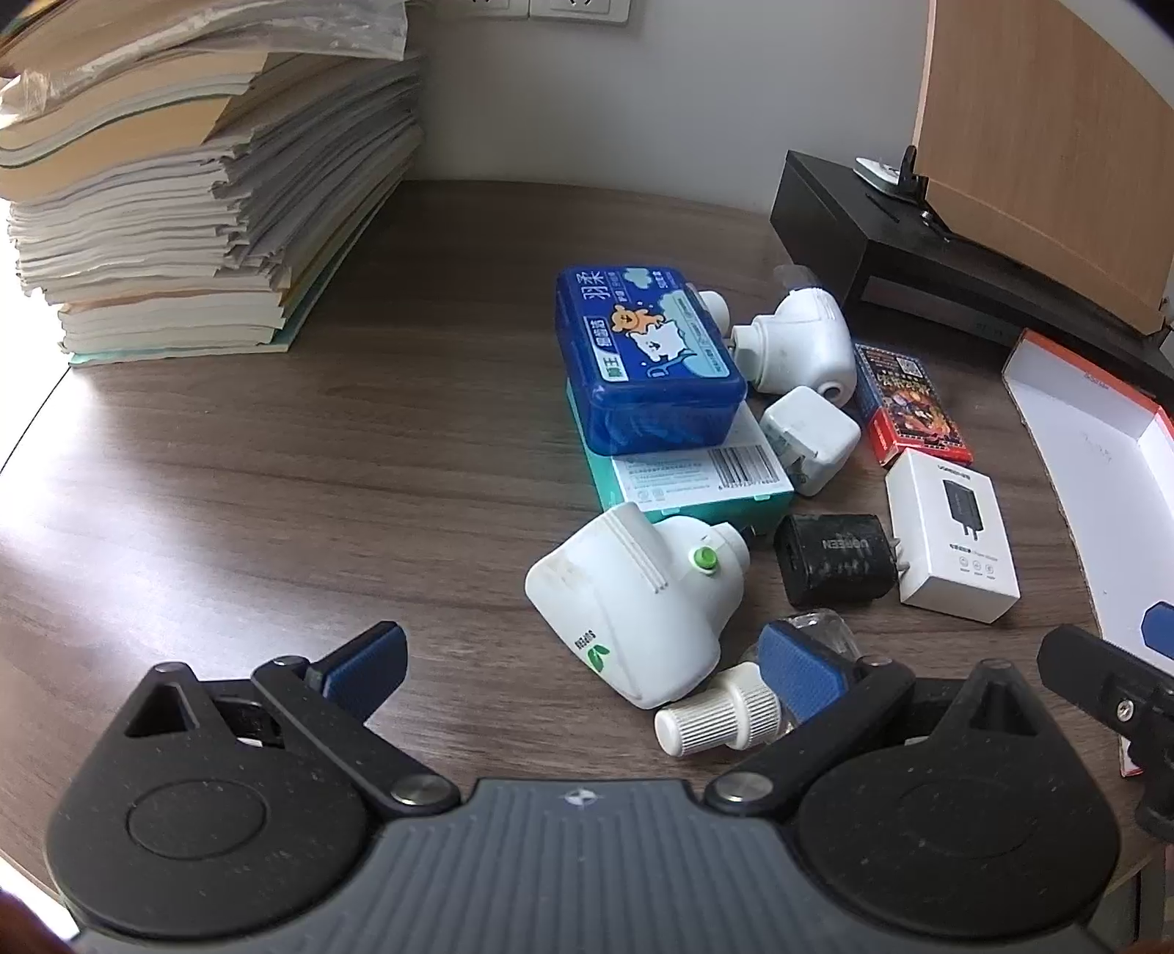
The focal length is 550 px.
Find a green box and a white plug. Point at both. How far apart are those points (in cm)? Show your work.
Green box: at (698, 485), depth ≈ 19.9 cm
White plug: at (639, 595), depth ≈ 14.8 cm
Offset in the image plane ≈ 4.2 cm
Depth offset = 19.9 - 14.8 = 5.1 cm
Total distance = sqrt(offset in the image plane^2 + depth offset^2) = sqrt(4.2^2 + 5.1^2) = 6.6 cm
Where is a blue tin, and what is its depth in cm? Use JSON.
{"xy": [646, 353], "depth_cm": 19.2}
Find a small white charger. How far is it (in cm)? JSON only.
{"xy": [808, 437], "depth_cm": 22.7}
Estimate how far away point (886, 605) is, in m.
0.21
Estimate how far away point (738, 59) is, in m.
0.35
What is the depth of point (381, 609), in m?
0.19
